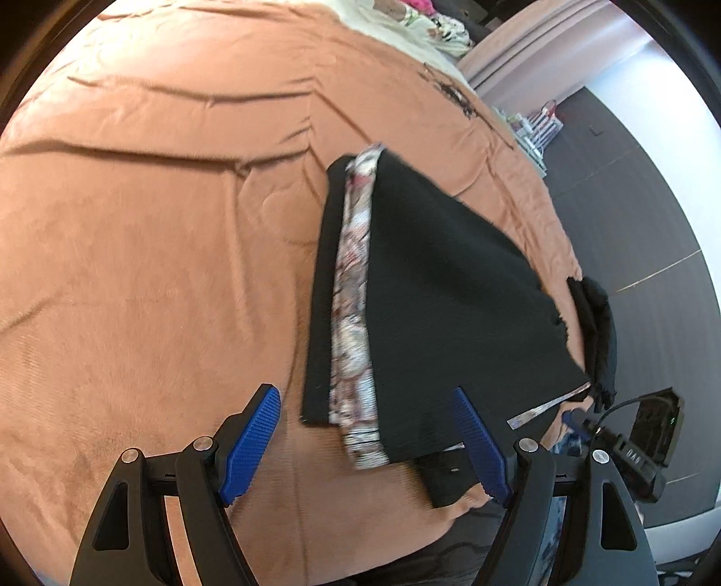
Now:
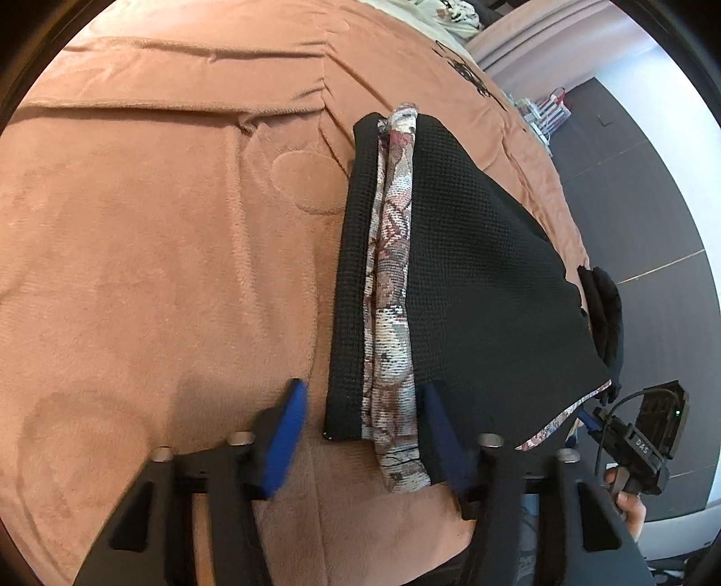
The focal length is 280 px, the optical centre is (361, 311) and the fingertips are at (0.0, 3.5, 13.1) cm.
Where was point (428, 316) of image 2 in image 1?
[388, 324]
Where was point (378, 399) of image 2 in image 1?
[342, 389]
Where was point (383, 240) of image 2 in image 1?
[345, 265]
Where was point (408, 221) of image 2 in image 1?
[365, 248]
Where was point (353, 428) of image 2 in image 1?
[322, 413]
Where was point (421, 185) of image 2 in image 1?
[379, 218]
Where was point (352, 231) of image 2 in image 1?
[323, 259]
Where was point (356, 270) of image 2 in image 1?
[326, 289]
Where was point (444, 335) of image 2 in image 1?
[401, 341]
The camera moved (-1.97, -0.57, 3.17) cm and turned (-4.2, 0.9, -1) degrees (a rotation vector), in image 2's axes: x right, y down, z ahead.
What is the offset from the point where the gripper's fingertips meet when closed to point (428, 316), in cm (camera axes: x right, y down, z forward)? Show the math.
Match in image 1: (388, 324)
Lens distortion: small
With the camera's turn undone = (388, 324) rotated by (4.2, -0.9, 1) degrees = (383, 304)
Shift in x = 383 − 428 = -45 px
Pixels from centre = 383 − 361 = 22 px
Depth = (focal length × move right − pixels from centre × move ahead) ÷ shift = (280 × (-1.97) − 22 × 3.17) ÷ (-45) = (-551.6 − 69.74) ÷ (-45) = -621.34 ÷ (-45) = 13.8 cm
Right of the camera = (x − centre x) × depth ÷ focal length = (428 − 361) × 13.8 ÷ 280 = 3.3 cm
Down from the camera = (y − centre y) × depth ÷ focal length = (316 − 311) × 13.8 ÷ 280 = 0.2 cm
From the fingertips = (right, down, depth) − fingertips = (3.3, 0.2, 13.8) − (0.0, 3.5, 13.1) = (3.3, -3.3, 0.7) cm
Between the fingers? no
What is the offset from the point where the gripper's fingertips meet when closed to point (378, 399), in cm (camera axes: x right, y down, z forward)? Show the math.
Match in image 1: (342, 389)
Lens distortion: small
With the camera's turn undone = (342, 389) rotated by (4.2, -0.9, 1) degrees = (337, 367)
Shift in x = 337 − 378 = -41 px
Pixels from centre = 337 − 361 = -24 px
Depth = (focal length × move right − pixels from centre × move ahead) ÷ shift = (280 × (-1.97) − (-24) × 3.17) ÷ (-41) = (-551.6 − (-76.08)) ÷ (-41) = -475.52 ÷ (-41) = 11.6 cm
Right of the camera ≈ 0.7 cm
Down from the camera ≈ 3.8 cm
From the fingertips = (right, down, depth) − fingertips = (0.7, 3.8, 11.6) − (0.0, 3.5, 13.1) = (0.7, 0.3, -1.5) cm
Between the fingers? yes
